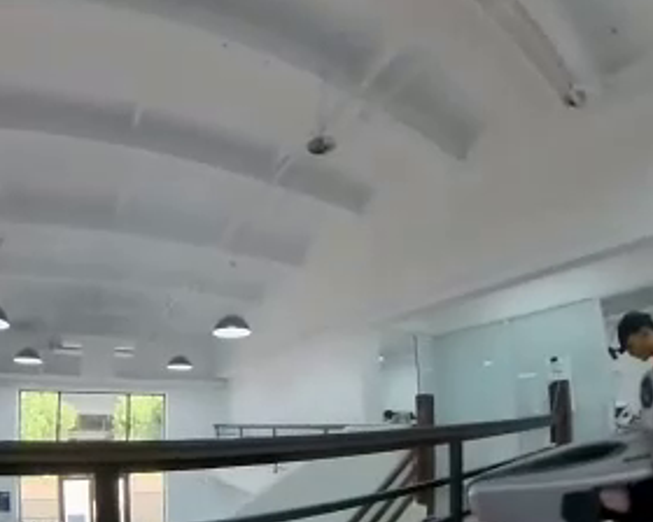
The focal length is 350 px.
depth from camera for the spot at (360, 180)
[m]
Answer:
4.381m.
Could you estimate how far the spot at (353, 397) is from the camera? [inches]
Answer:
178.3in.
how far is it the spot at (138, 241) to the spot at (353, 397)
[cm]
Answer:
373.1cm.
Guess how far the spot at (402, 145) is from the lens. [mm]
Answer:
3813mm.
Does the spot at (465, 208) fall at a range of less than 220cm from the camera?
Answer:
No.
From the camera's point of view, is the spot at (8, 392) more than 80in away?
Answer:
Yes.
